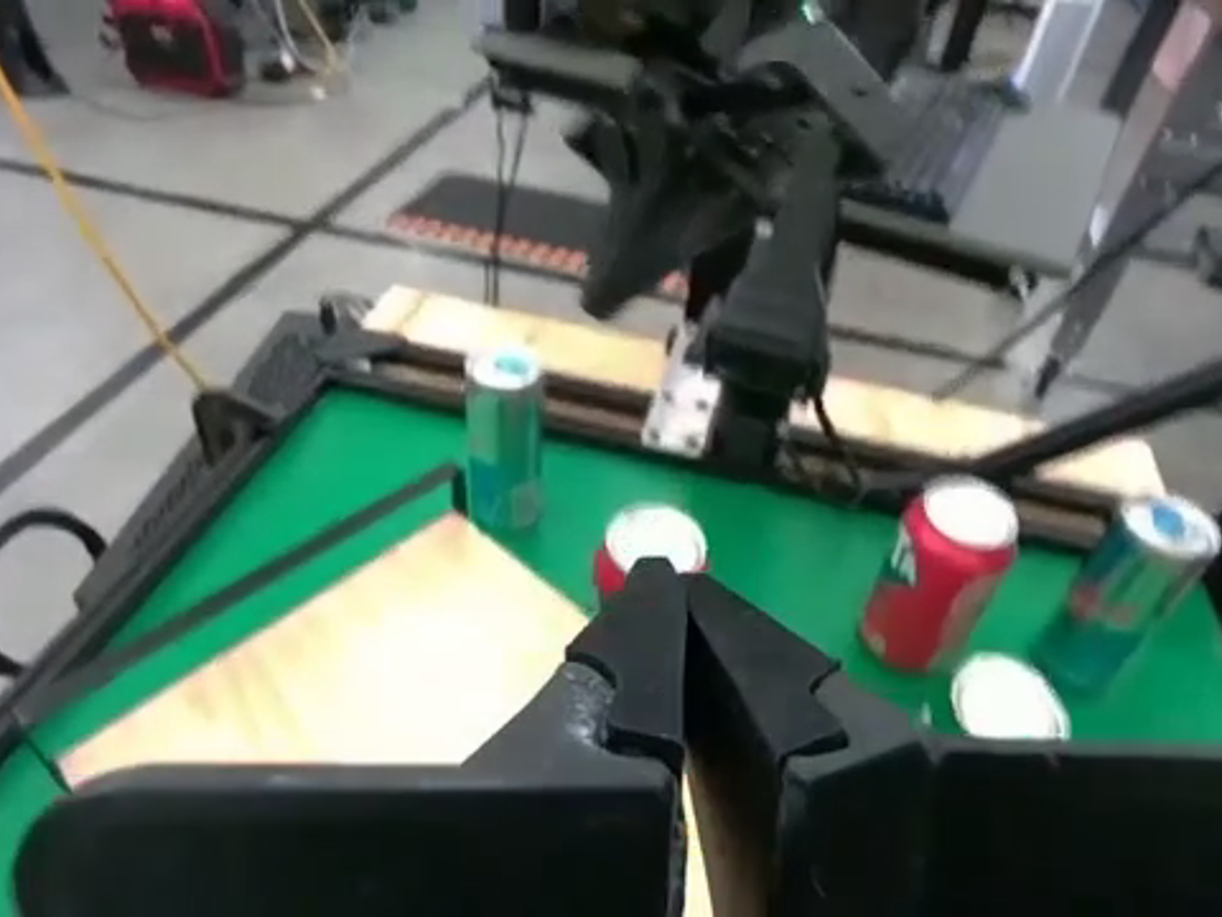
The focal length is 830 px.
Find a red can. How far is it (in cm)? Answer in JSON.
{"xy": [953, 551], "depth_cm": 47.7}
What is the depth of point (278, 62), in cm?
365.4
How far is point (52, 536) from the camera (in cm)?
159.7
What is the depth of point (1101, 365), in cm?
233.7
